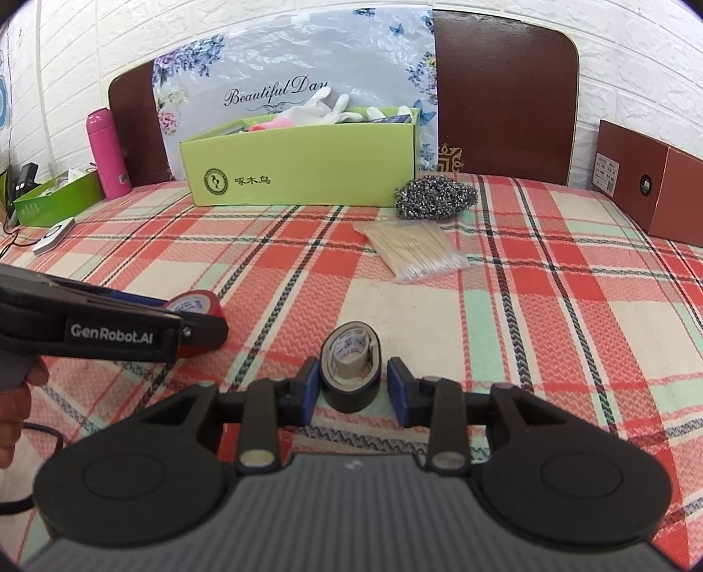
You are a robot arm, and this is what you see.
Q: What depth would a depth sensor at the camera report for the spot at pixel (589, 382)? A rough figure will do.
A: 0.15 m
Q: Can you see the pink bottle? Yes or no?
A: Yes
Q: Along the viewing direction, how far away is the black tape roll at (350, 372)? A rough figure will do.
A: 0.14 m
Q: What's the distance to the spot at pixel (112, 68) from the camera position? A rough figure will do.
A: 0.44 m
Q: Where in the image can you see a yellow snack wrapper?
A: Can't see any yellow snack wrapper
